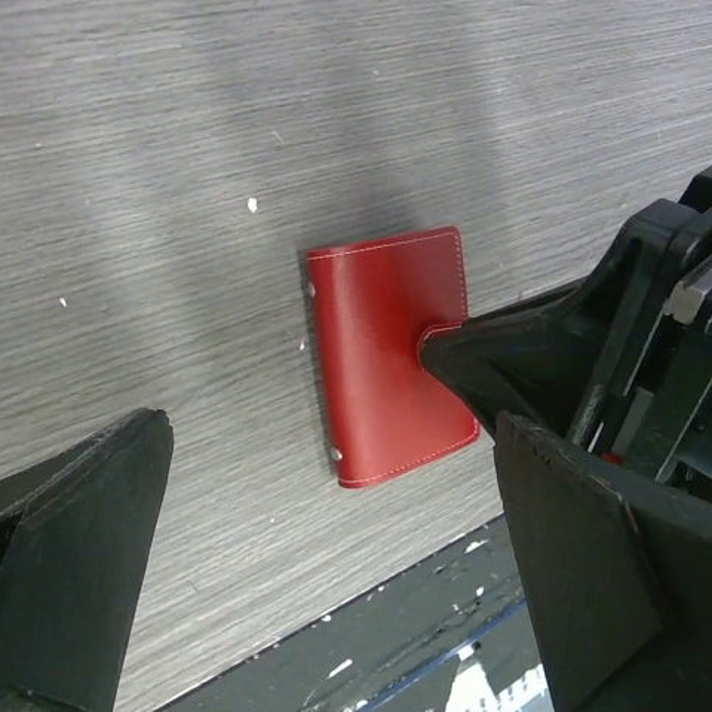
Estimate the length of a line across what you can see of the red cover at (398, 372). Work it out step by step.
True size ≈ 10.4 cm
Edges: (382, 239), (411, 469)
Size in pixels = √((411 - 382)² + (469 - 239)²) = 232 px
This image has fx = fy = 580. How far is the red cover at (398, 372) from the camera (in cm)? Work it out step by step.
Depth = focal length · true size / size in pixels = 580 · 10.4 / 232 = 26.0 cm
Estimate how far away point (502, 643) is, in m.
0.33
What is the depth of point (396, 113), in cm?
25.8
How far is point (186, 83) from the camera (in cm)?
21.5
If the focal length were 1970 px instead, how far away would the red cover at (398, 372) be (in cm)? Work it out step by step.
Depth = focal length · true size / size in pixels = 1970 · 10.4 / 232 = 88.3 cm
